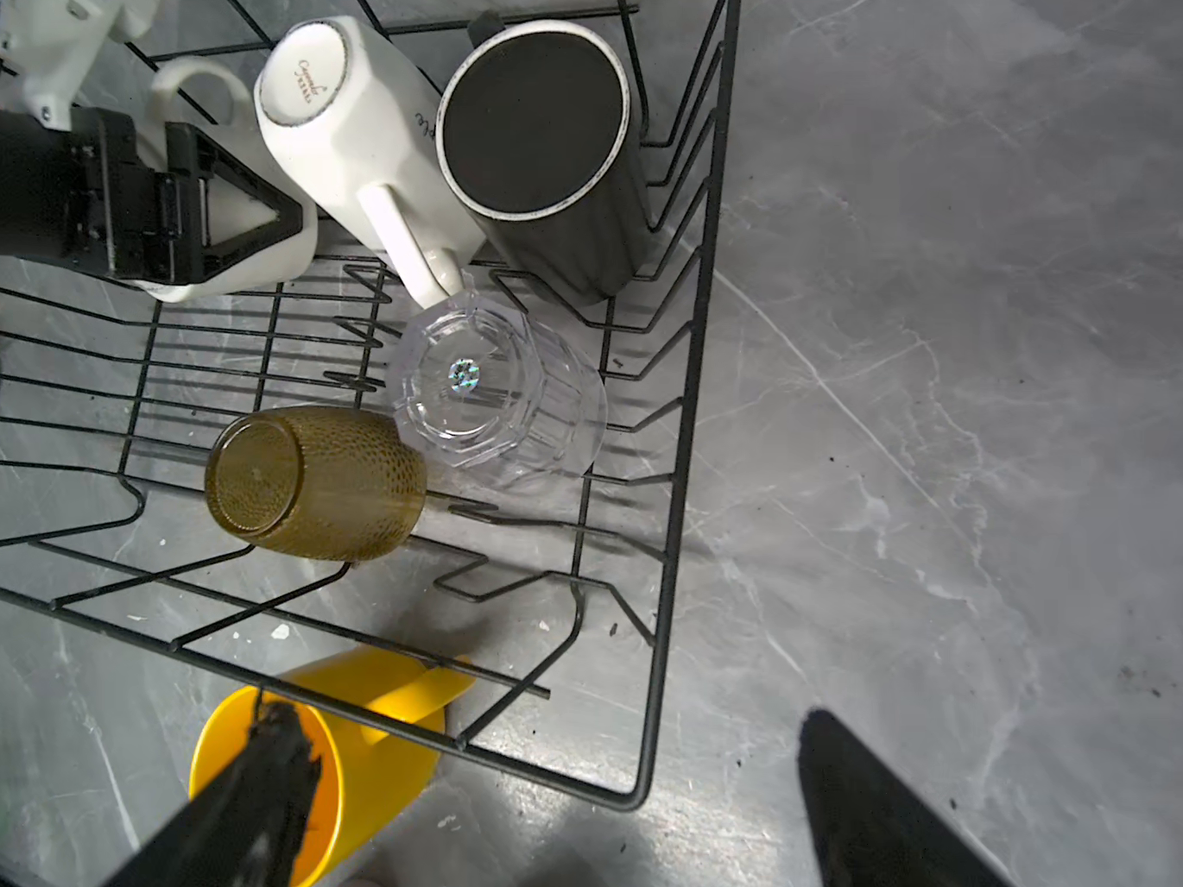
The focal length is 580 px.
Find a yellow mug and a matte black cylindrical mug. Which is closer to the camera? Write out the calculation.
Yellow mug: at (375, 770), depth ≈ 25.3 cm
Matte black cylindrical mug: at (536, 122), depth ≈ 22.7 cm
Compare the depths: 22.7 < 25.3
Closer to the camera: matte black cylindrical mug
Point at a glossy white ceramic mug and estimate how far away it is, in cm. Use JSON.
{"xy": [346, 101], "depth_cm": 23.5}
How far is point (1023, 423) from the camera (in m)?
0.264
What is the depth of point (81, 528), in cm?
43.2
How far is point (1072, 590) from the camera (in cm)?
24.9
